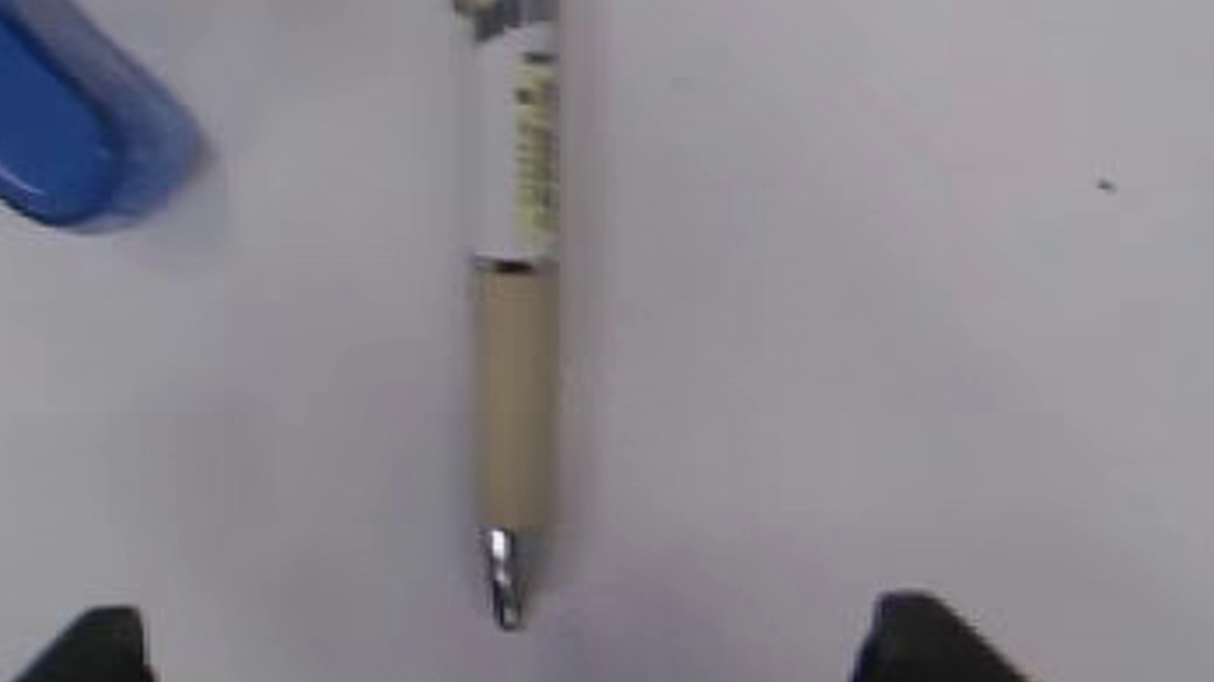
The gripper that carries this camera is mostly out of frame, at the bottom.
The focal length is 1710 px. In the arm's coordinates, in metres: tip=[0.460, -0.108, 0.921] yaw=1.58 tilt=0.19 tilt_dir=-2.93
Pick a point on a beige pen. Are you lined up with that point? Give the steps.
Beige pen: at (505, 180)
Spot straight below the gripper: (513, 261)
Gap right in the picture ≈ -0.001 m
Gap up in the picture ≈ 0.011 m
Picture right, in the arm's axes = (cos(yaw), sin(yaw)) = (cos(1.58), sin(1.58)) = (-0.009, 1.000)
Picture up, in the arm's axes = (-sin(yaw), cos(yaw)) = (-1.000, -0.009)
Move = gap right × picture right + gap up × picture up = -0.001 × (-0.009, 1.000) + 0.011 × (-1.000, -0.009) = (-0.011, -0.001) m
Target = tip + move = (0.460, -0.108) + (-0.011, -0.001) = (0.449, -0.109) m
Length of the move = √((-0.011)² + (-0.001)²) = 0.011 m
Lined up (within 0.02 m)? 0.011 < 0.02, so yes
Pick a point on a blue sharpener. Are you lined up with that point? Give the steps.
Blue sharpener: at (40, 92)
Spot straight below the gripper: (513, 261)
Gap right in the picture ≈ -0.059 m
Gap up in the picture ≈ 0.027 m
Picture right, in the arm's axes = (cos(yaw), sin(yaw)) = (cos(1.58), sin(1.58)) = (-0.009, 1.000)
Picture up, in the arm's axes = (-sin(yaw), cos(yaw)) = (-1.000, -0.009)
Move = gap right × picture right + gap up × picture up = -0.059 × (-0.009, 1.000) + 0.027 × (-1.000, -0.009) = (-0.026, -0.059) m
Target = tip + move = (0.460, -0.108) + (-0.026, -0.059) = (0.434, -0.167) m
Length of the move = √((-0.026)² + (-0.059)²) = 0.064 m
Lined up (within 0.02 m)? 0.064 ≥ 0.02, so no
